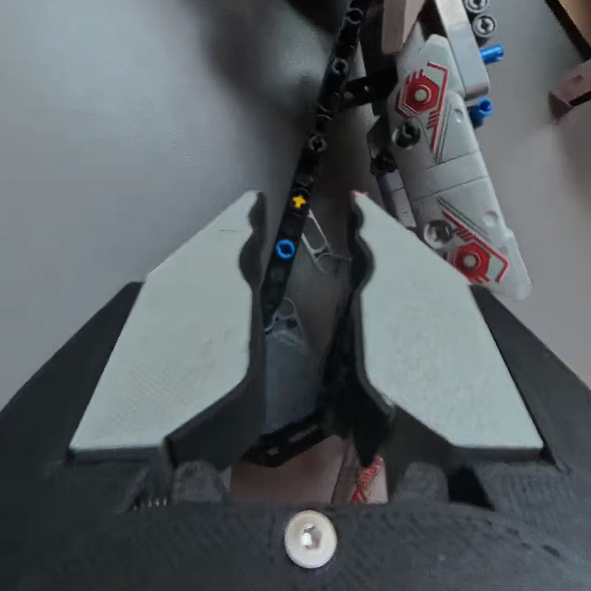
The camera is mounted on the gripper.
I need to know which is nearer the camera, the surface at (189, 231) or the surface at (533, 381). Answer: The surface at (533, 381)
For this image, determine the depth of the surface at (277, 204). Measure in cm. Answer: 18.2 cm
Which is at a greater distance from the camera, the surface at (411, 365) or the surface at (337, 362)? Answer: The surface at (337, 362)
From where this photo was taken, how far away is the surface at (56, 142) (cm)? Answer: 15.2 cm
How far does the camera sit from the surface at (174, 175) (cm)? Answer: 16.6 cm
How far apart are the surface at (533, 381) and the surface at (174, 175) in real space, point to point (cm)? Answer: 14.1 cm
